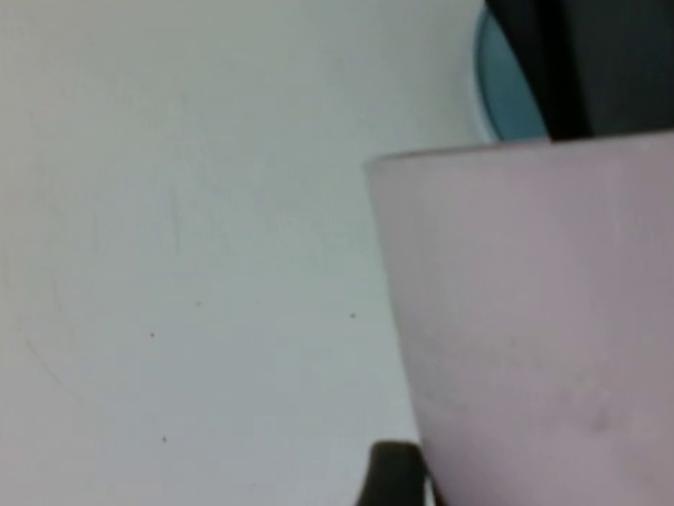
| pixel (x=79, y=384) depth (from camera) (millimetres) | 316 |
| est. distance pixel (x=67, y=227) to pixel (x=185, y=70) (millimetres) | 89 |
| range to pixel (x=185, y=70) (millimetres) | 378 |
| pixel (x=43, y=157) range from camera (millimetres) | 348 |
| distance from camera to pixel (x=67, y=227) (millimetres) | 339 |
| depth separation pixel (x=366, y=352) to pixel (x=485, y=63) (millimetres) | 69 |
